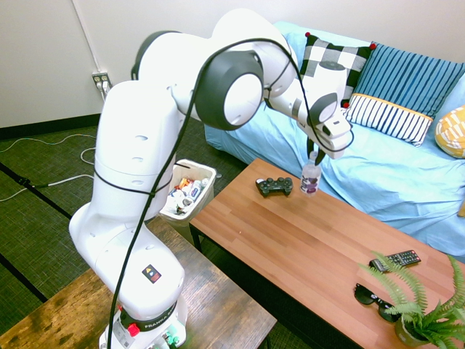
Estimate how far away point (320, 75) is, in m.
0.689
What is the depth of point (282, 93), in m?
0.516
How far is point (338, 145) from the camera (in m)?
0.791
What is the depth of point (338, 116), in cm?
78.5
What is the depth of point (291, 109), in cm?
70.9
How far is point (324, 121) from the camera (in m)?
0.710
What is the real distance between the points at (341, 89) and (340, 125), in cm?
10.3
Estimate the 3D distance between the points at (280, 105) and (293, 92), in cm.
4.7
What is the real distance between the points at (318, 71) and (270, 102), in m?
0.139
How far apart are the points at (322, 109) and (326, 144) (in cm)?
18.1
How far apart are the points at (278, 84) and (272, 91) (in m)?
0.015
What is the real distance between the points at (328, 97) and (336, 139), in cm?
14.8
